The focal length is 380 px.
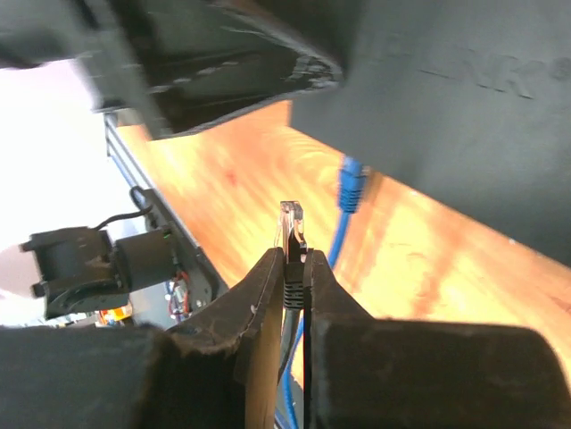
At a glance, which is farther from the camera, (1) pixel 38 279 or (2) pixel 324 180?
(1) pixel 38 279

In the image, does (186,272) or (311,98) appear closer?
(311,98)

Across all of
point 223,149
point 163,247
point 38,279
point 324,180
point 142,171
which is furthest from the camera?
point 142,171

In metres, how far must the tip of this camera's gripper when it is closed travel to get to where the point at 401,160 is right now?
0.060

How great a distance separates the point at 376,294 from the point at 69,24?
0.618 feet

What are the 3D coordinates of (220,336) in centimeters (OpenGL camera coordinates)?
(-1.2, -2.2, -7.0)

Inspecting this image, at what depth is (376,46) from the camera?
5.95 inches

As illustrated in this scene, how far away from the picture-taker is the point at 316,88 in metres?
0.174

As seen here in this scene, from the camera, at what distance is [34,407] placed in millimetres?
31

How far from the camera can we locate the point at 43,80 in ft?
1.877

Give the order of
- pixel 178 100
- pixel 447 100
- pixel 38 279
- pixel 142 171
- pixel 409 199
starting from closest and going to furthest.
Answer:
pixel 447 100
pixel 178 100
pixel 409 199
pixel 38 279
pixel 142 171

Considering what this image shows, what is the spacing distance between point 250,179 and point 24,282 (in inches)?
9.12

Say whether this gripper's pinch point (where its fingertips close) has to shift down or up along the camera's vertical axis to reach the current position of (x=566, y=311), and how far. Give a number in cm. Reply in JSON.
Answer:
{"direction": "down", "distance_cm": 1.9}

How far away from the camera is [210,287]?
0.405m

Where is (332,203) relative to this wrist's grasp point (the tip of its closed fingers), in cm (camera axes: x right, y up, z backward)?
(2.7, 2.4, -8.3)

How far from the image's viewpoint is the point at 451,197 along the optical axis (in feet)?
0.453

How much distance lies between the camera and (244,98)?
0.561ft

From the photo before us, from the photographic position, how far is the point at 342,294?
96 mm

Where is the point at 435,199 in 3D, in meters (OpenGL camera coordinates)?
(0.058, 0.006, -0.144)

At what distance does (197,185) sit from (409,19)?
29.4cm

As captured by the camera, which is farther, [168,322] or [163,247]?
[168,322]

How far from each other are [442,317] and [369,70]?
0.121 metres

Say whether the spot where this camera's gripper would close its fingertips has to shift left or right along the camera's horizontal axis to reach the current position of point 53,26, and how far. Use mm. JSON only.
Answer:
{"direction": "left", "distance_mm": 86}

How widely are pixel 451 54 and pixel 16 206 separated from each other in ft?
2.359

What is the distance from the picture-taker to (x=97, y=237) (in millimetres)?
414

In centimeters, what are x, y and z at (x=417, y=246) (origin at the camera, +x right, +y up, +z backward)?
(6.6, -1.6, -18.6)

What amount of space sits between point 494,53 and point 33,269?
1.321 feet
